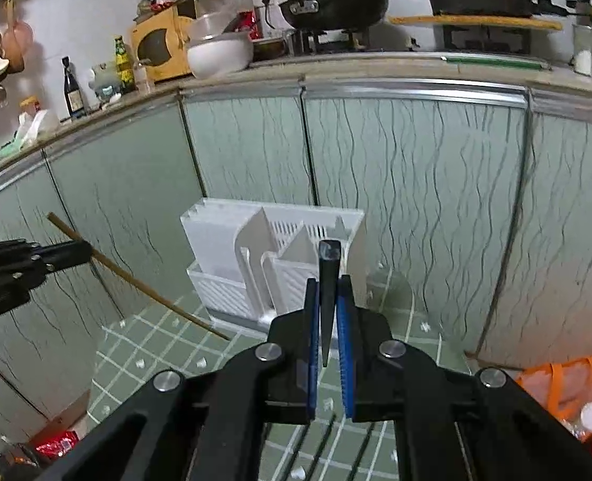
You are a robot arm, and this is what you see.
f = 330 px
Query: Determine whether pixel [568, 364] is located at a distance greater than 27 cm from the camera.
Result: yes
Query: Find the distance between the black chopstick at [329, 290] and pixel [174, 397]. (in cm)
Result: I get 6.6 cm.
Query: Please tell me the depth of the black chopstick at [329, 290] as seen from the camera. (in cm)
Result: Depth: 11.5 cm.
Query: What's the distance to pixel [284, 286] from the camera position (cm)?
Result: Close to 38.2 cm.
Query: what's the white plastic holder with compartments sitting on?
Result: It's sitting on a green checked cloth.
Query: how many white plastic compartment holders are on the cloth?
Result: just one
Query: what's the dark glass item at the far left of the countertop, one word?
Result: bottle
